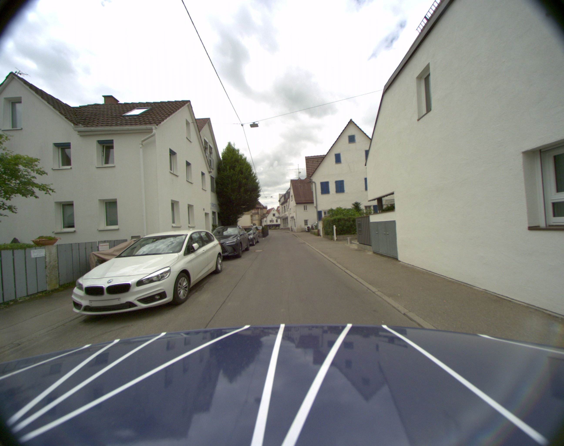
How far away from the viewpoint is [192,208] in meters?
11.6

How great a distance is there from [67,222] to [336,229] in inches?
585

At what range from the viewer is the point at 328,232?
15926mm

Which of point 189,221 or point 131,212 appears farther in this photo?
point 189,221

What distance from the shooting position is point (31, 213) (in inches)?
318

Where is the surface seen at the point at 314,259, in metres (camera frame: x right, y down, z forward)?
(1.41, 1.55, 8.97)

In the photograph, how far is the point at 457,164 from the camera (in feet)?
12.9

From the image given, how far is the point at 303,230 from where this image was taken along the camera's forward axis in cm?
3415

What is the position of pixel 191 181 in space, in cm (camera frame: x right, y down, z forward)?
(-534, -252, 1150)

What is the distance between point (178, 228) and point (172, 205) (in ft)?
3.84

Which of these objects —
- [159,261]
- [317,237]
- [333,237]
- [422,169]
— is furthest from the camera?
[317,237]

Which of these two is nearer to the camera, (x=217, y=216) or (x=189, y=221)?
(x=189, y=221)

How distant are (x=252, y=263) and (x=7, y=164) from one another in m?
7.78

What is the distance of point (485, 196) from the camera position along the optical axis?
3.42 meters

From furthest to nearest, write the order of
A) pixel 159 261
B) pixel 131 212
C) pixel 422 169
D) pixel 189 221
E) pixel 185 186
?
pixel 189 221 → pixel 185 186 → pixel 131 212 → pixel 422 169 → pixel 159 261

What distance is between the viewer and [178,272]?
4.20m

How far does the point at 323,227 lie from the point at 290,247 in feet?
16.1

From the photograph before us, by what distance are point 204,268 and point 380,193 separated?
6.41 m

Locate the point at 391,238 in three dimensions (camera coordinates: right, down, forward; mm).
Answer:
(3604, 449, 6578)

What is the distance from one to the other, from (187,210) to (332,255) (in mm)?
8298

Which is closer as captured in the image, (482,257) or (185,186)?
(482,257)

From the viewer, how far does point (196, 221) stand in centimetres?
1188

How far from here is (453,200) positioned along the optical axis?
407cm
